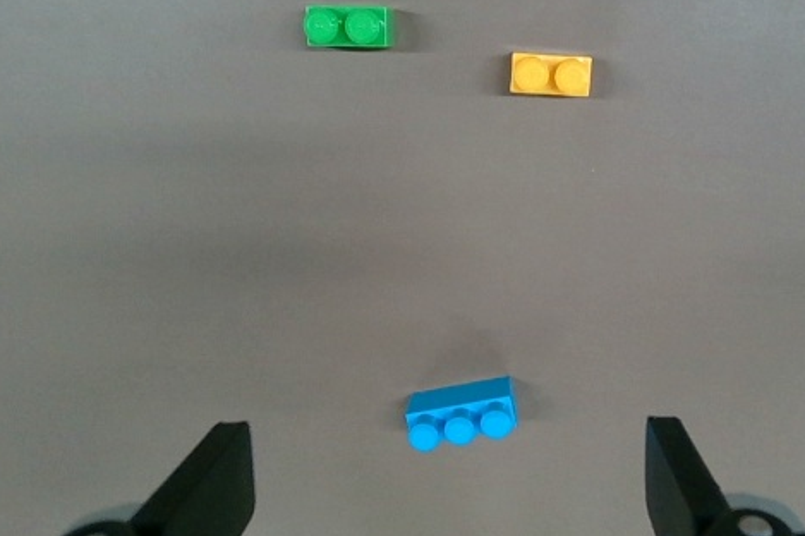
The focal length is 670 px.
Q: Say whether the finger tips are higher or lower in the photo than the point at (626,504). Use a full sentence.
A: The finger tips are higher in the photo.
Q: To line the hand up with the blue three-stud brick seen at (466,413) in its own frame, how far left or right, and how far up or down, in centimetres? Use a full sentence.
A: The in-plane displacement from the gripper axis to the blue three-stud brick seen at (466,413) amounts to 1.6 cm left and 18.0 cm down.
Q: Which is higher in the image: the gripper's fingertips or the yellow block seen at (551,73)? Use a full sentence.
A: In the image, the yellow block seen at (551,73) appears higher than the gripper's fingertips.
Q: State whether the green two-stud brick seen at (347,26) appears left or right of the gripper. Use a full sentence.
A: To reach the green two-stud brick seen at (347,26), the hand has to go left.
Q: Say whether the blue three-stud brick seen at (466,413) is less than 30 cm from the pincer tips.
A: no
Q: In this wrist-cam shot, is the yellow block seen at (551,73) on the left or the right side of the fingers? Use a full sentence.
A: From the hand's current position, the yellow block seen at (551,73) is to the right.
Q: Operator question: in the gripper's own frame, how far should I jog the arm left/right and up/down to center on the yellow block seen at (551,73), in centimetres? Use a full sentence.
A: The sideways and vertical offset from the gripper's axis to the yellow block seen at (551,73) is 5.5 cm right and 11.4 cm up.
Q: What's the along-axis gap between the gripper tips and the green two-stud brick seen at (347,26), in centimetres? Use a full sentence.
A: Only counting the approach direction, the green two-stud brick seen at (347,26) is forward of the fingertip plane by 35.3 cm.
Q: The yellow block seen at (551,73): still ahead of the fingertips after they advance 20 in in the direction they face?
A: no
